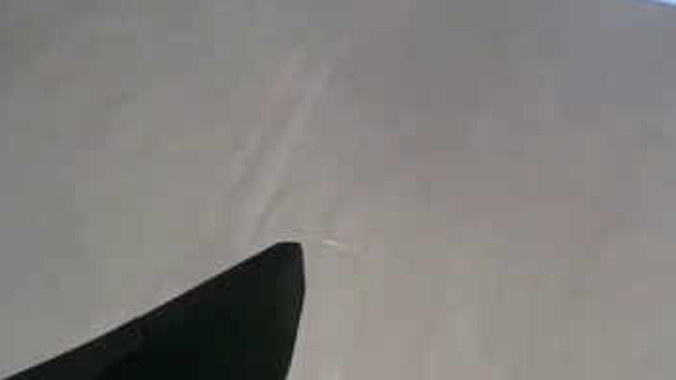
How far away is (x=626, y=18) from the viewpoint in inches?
13.04

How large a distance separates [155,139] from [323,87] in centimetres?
7.5

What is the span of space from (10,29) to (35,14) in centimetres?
1.5

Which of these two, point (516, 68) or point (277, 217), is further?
point (516, 68)

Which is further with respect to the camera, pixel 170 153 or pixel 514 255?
pixel 170 153

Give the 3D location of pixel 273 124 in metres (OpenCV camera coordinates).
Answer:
(-0.026, -0.028, 0.269)

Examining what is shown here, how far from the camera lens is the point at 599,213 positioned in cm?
24.0

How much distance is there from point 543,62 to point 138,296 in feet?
0.70

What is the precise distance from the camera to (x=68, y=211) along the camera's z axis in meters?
0.24

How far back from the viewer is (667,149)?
265 mm

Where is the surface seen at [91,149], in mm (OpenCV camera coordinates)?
(-95, -16, 257)

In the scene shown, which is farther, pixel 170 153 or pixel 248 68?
pixel 248 68

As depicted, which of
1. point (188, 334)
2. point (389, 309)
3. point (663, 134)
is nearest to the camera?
point (188, 334)

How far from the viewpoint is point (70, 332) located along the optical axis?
0.21m

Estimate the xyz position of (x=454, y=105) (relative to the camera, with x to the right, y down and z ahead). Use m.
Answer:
(0.054, -0.039, 0.280)

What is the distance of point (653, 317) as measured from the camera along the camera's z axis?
0.21 metres

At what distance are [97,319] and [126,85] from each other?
0.11m

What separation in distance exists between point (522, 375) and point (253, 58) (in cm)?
18.4

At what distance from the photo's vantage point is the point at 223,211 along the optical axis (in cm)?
23.8

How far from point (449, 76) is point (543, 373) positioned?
0.15m

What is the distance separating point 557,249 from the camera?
229mm

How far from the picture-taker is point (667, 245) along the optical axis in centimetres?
23.1

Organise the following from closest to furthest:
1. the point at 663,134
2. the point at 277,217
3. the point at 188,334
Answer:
the point at 188,334
the point at 277,217
the point at 663,134
